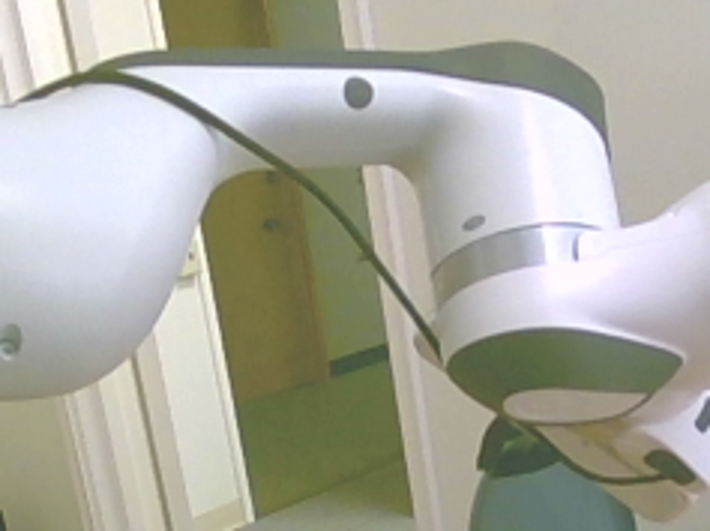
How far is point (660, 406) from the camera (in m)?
0.619
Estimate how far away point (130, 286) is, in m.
0.422
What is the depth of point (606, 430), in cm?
64.9
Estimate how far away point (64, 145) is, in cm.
41.5
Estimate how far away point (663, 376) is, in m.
0.546
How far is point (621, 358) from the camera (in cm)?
52.8
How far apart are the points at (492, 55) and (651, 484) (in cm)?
28.4
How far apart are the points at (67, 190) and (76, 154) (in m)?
0.016
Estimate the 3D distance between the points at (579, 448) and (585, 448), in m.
0.005
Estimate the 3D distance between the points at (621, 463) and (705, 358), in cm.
16.8
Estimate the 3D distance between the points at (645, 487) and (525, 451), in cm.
9.2
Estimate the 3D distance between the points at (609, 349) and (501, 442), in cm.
26.6
